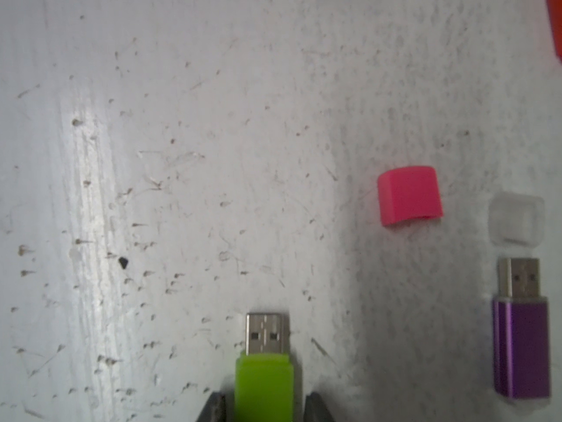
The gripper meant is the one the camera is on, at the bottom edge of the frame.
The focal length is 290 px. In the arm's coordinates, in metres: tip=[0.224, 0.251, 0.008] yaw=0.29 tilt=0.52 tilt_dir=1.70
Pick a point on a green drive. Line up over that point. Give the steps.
Green drive: pixel (265, 391)
Spot straight below the gripper: (266, 409)
Offset right in the image ≈ -0.001 m
Offset up in the image ≈ 0.008 m
Image right, in the arm's axes = (cos(yaw), sin(yaw)) = (cos(0.29), sin(0.29)) = (0.958, 0.286)
Image up, in the arm's axes = (-sin(yaw), cos(yaw)) = (-0.286, 0.958)
Move = offset right × image right + offset up × image up = -0.001 × (0.958, 0.286) + 0.008 × (-0.286, 0.958) = (-0.003, 0.007) m
Target = tip + move = (0.224, 0.251) + (-0.003, 0.007) = (0.221, 0.258) m
Length of the move = √((-0.003)² + 0.007²) = 0.008 m
Lined up already (within 0.02 m)? 0.008 < 0.02, so yes
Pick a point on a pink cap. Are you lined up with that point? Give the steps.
Pink cap: pixel (410, 195)
Spot straight below the gripper: (266, 409)
Offset right in the image ≈ 0.048 m
Offset up in the image ≈ 0.065 m
Image right, in the arm's axes = (cos(yaw), sin(yaw)) = (cos(0.29), sin(0.29)) = (0.958, 0.286)
Image up, in the arm's axes = (-sin(yaw), cos(yaw)) = (-0.286, 0.958)
Move = offset right × image right + offset up × image up = 0.048 × (0.958, 0.286) + 0.065 × (-0.286, 0.958) = (0.027, 0.076) m
Target = tip + move = (0.224, 0.251) + (0.027, 0.076) = (0.251, 0.327) m
Length of the move = √(0.027² + 0.076²) = 0.081 m
Lined up (within 0.02 m)? 0.081 ≥ 0.02, so no
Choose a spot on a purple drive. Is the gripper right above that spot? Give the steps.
Purple drive: pixel (521, 345)
Spot straight below the gripper: (266, 409)
Offset right in the image ≈ 0.087 m
Offset up in the image ≈ 0.018 m
Image right, in the arm's axes = (cos(yaw), sin(yaw)) = (cos(0.29), sin(0.29)) = (0.958, 0.286)
Image up, in the arm's axes = (-sin(yaw), cos(yaw)) = (-0.286, 0.958)
Move = offset right × image right + offset up × image up = 0.087 × (0.958, 0.286) + 0.018 × (-0.286, 0.958) = (0.078, 0.042) m
Target = tip + move = (0.224, 0.251) + (0.078, 0.042) = (0.302, 0.293) m
Length of the move = √(0.078² + 0.042²) = 0.089 m
Lined up (within 0.02 m)? 0.089 ≥ 0.02, so no
